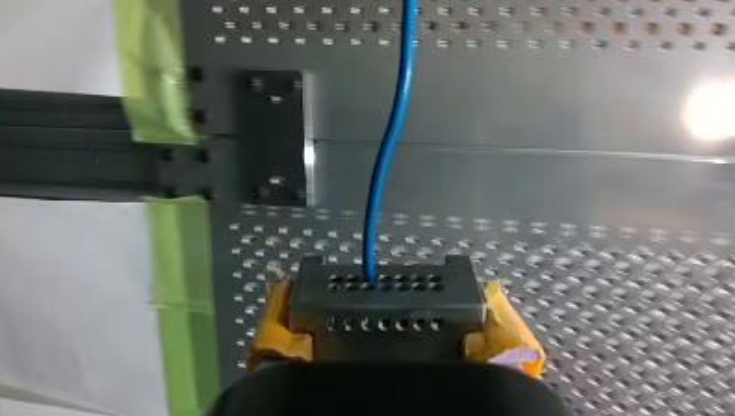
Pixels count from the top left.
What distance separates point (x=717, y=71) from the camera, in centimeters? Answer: Roughly 35.7 cm from the viewpoint.
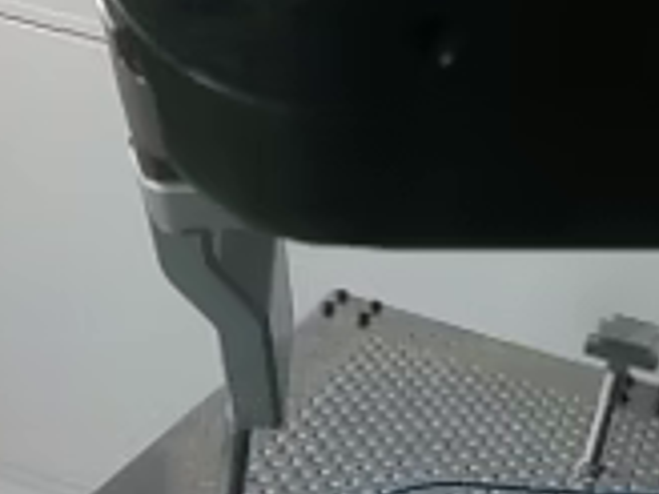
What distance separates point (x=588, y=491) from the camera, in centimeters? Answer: Roughly 76.6 cm from the viewpoint.
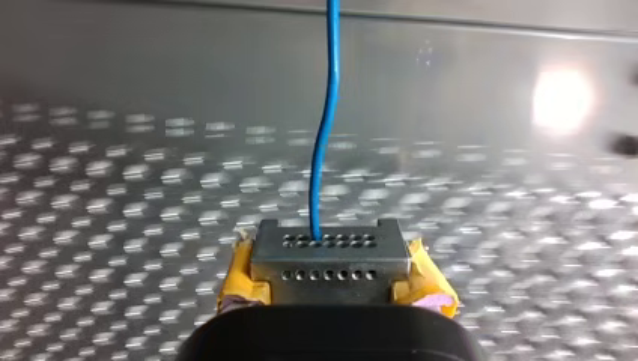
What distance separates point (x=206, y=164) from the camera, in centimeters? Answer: Roughly 22.5 cm from the viewpoint.
